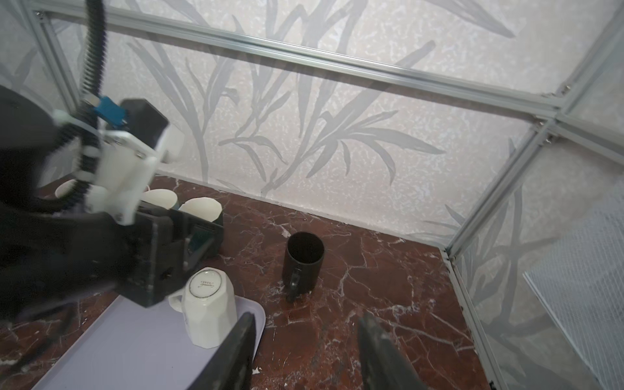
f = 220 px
Pushing the black mug at (304, 255) to the white mug at (204, 301) moves it, in depth from the camera, closer
The side of the image the white mug at (204, 301) must move toward to reach the black mug at (304, 255) is the right.
